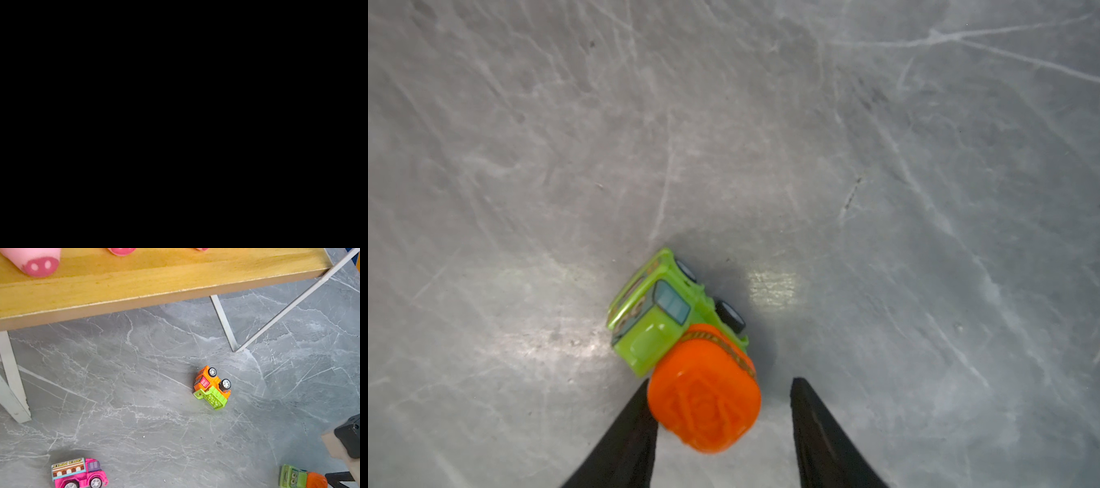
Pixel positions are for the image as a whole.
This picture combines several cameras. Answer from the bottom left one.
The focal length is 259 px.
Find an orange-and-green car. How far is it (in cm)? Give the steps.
Position in the image: (212, 387)
Endpoints: (196, 377), (229, 397)
Apparent span = sqrt((229 - 196)**2 + (397 - 377)**2) = 39 px
Real span ~ 4.8 cm
Distance = focal length * real span / apparent span = 259 * 4.8 / 39 = 31.9 cm
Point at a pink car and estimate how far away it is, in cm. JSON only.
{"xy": [78, 478], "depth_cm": 24.2}
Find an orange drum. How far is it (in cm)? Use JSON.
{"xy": [293, 480], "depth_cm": 33.9}
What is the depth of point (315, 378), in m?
0.423
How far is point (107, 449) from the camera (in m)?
0.283
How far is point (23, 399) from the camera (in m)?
0.266
